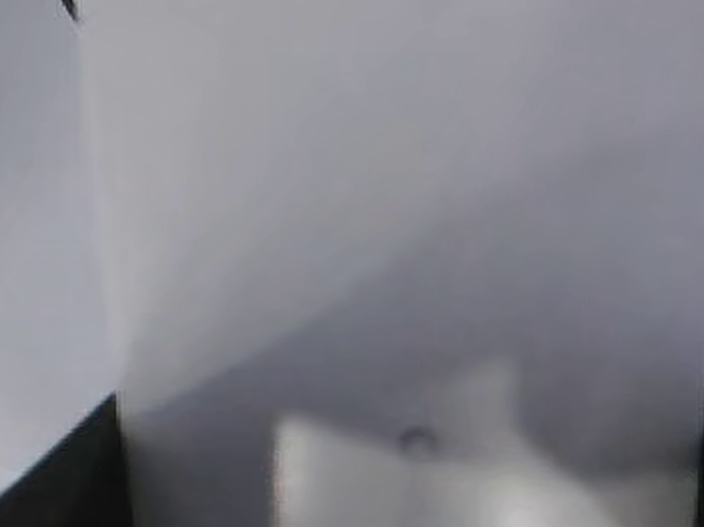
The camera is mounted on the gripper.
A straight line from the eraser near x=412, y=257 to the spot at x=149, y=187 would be 2.6 centimeters long.
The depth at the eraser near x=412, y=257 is 9.7 centimeters.
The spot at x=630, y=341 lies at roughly 9.9 centimeters from the camera.
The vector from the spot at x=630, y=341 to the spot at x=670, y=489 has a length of 1.8 centimeters.
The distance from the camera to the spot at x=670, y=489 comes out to 10.5 centimeters.
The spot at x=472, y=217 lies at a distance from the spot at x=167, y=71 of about 3.2 centimeters.
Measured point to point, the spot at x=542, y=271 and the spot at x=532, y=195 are 0.8 centimeters apart.
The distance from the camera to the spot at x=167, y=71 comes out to 9.3 centimeters.
